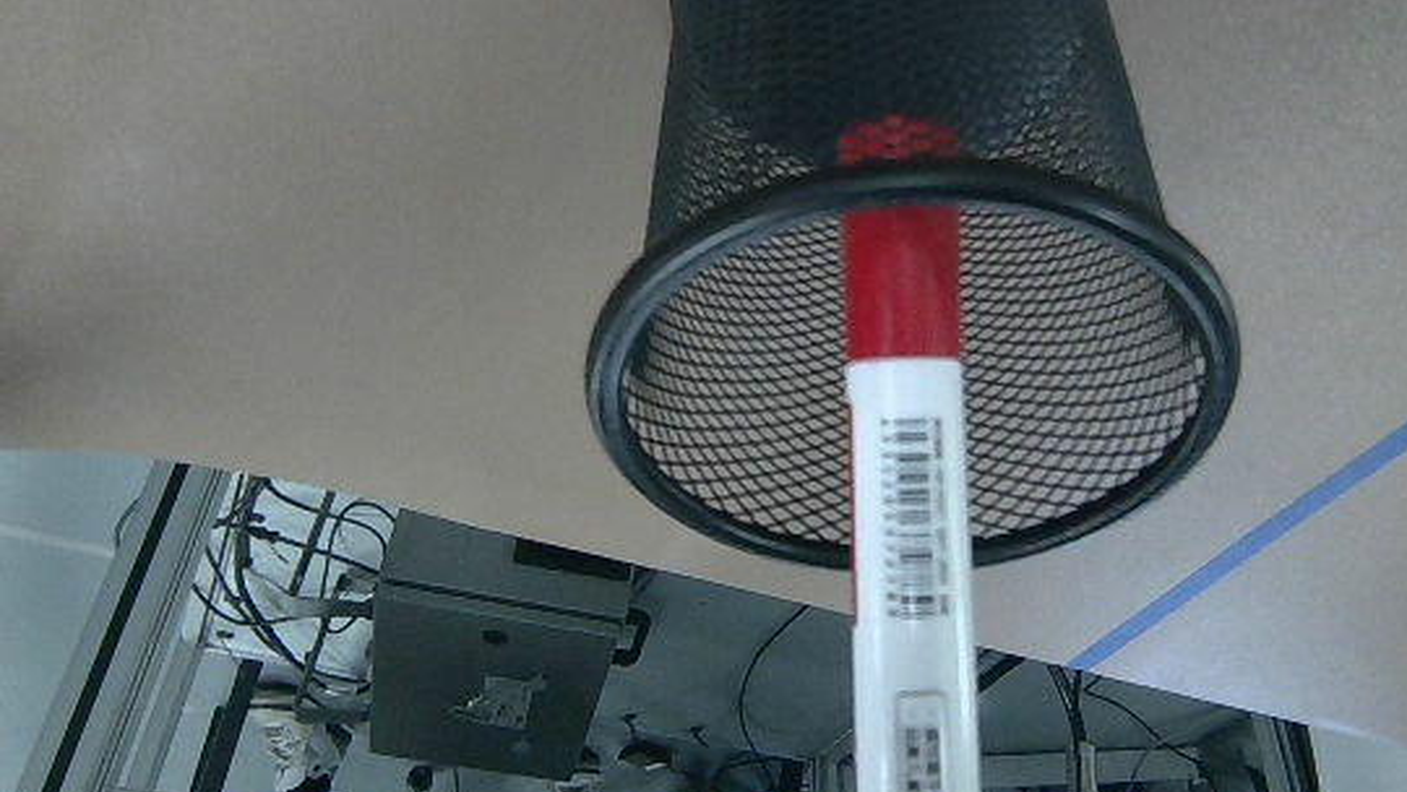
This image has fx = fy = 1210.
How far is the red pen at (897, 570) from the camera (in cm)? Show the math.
Real span ~ 1.4 cm
Opposite edges: (854, 572), (971, 569)
Span in pixels = sqrt((971 - 854)**2 + (572 - 569)**2) = 117 px
Depth = focal length * real span / span in pixels = 1210 * 1.4 / 117 = 14.5 cm
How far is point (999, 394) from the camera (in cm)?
22.7
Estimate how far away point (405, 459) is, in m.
0.359
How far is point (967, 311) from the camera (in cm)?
23.2
